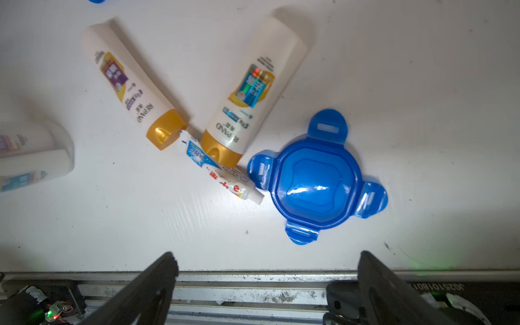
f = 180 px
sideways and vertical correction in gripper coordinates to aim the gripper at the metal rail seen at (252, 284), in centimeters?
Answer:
Move the gripper 1.5 centimeters left and 14.2 centimeters down.
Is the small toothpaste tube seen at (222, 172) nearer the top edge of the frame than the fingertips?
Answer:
Yes.
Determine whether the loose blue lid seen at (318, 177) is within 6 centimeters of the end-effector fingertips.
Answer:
No.
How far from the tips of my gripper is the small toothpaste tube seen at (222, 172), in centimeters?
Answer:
approx 10.6 centimeters
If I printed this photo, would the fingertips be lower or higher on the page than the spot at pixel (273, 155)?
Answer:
In the photo, the fingertips appear lower than the spot at pixel (273, 155).
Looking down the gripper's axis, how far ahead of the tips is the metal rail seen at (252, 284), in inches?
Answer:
Something like 2.9 inches.
